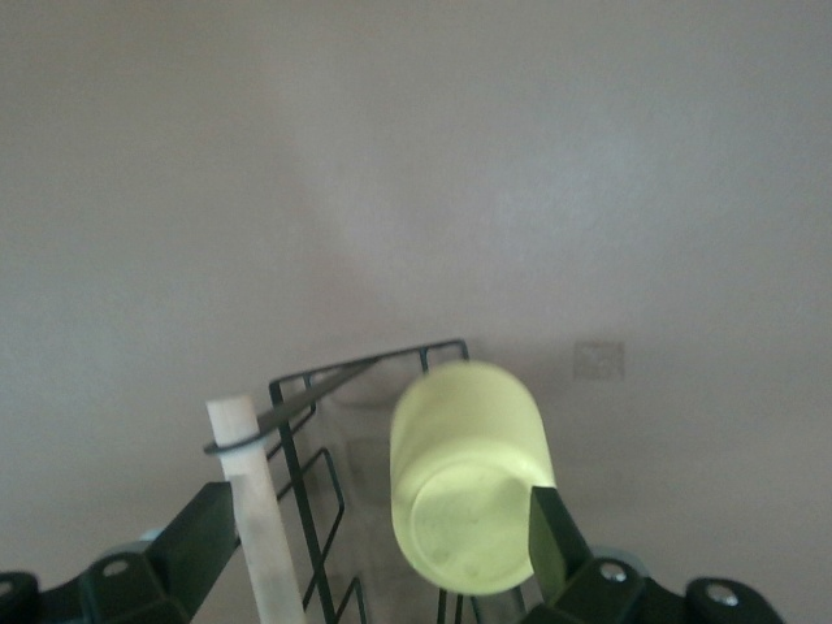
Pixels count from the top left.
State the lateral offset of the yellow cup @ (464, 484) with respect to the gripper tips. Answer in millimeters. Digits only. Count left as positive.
-25
